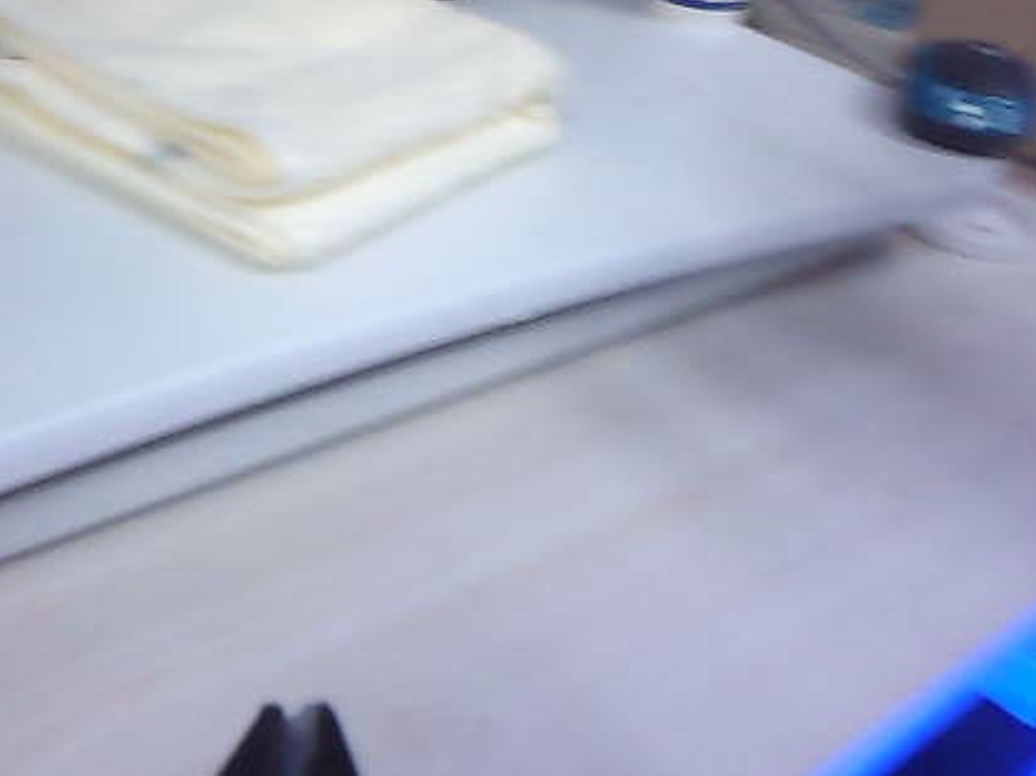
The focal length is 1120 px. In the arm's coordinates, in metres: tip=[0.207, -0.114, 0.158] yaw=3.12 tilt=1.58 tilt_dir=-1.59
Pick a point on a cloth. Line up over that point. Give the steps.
Cloth: at (249, 85)
Where the gripper would land: below the picture
Offset right in the picture ≈ -0.045 m
Offset up in the picture ≈ 0.304 m
Picture right, in the arm's axes = (cos(yaw), sin(yaw)) = (cos(3.12), sin(3.12)) = (-1.000, 0.022)
Picture up, in the arm's axes = (-sin(yaw), cos(yaw)) = (-0.022, -1.000)
Move = offset right × picture right + offset up × picture up = -0.045 × (-1.000, 0.022) + 0.304 × (-0.022, -1.000) = (0.038, -0.305) m
Target = tip + move = (0.207, -0.114) + (0.038, -0.305) = (0.245, -0.419) m
Length of the move = √(0.038² + (-0.305)²) = 0.307 m
Lined up before moving (within 0.02 m)? 0.307 ≥ 0.02, so no
